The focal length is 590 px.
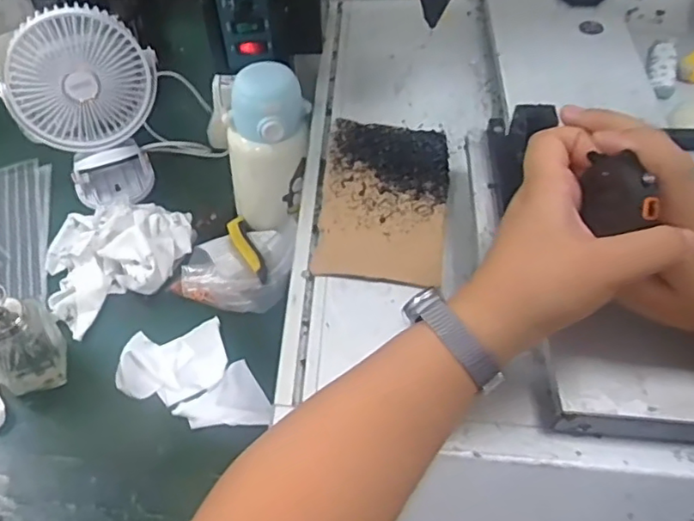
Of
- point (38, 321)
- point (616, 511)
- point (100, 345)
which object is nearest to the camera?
point (616, 511)

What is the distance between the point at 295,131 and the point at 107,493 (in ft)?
1.185

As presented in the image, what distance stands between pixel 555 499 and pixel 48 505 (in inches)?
15.20

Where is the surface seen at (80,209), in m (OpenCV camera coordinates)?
(-0.310, -0.059, 0.653)

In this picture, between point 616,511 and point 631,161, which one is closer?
point 631,161

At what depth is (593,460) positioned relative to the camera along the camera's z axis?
362 millimetres

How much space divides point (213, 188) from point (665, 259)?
49.4 cm

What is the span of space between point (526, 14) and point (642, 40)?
104 mm

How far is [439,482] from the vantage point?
35.7 centimetres

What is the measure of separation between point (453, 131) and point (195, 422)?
34.3cm

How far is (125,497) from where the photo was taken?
475 millimetres

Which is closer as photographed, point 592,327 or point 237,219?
point 592,327

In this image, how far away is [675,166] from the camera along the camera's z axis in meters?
0.303

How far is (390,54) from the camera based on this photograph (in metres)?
0.616

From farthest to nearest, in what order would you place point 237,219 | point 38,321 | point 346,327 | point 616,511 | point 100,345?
1. point 237,219
2. point 100,345
3. point 38,321
4. point 346,327
5. point 616,511

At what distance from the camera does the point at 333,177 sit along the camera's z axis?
49.0cm

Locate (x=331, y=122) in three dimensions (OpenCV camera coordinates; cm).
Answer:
(-1.6, -12.7, 54.8)

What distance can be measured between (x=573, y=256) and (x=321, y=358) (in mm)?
172

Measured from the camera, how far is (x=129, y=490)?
47.8 cm

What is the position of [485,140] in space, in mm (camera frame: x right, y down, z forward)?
(102, -91, 469)

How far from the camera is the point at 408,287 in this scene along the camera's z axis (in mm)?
431

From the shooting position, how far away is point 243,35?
1.849ft
